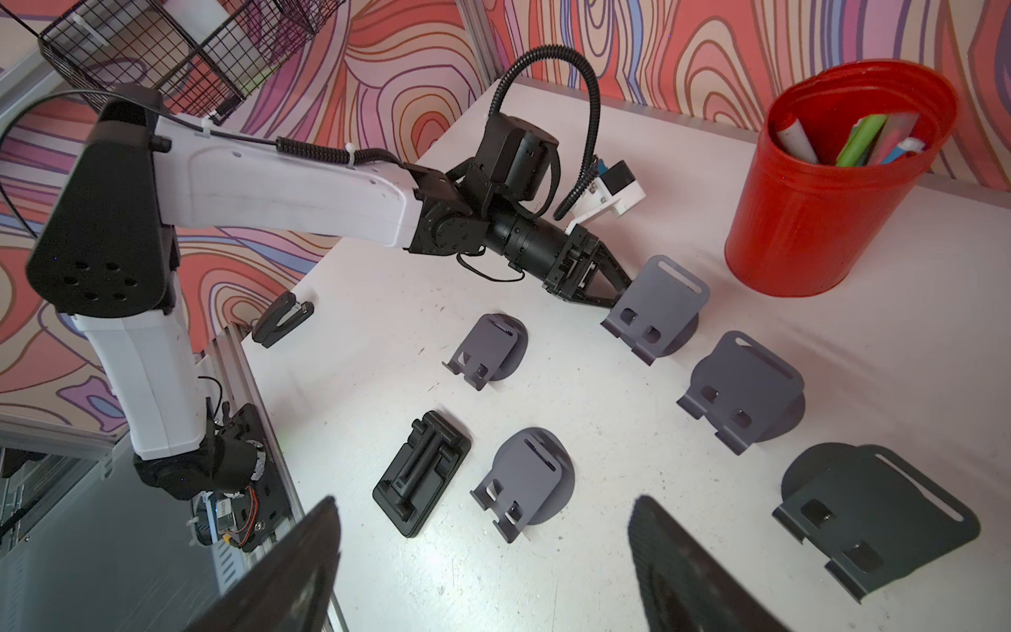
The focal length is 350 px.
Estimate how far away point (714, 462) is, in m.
0.32
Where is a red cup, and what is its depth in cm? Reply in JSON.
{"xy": [812, 211], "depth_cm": 27.1}
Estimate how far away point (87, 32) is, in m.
0.41
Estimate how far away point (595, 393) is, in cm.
38.4
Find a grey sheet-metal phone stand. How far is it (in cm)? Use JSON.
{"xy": [745, 389], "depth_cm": 28.3}
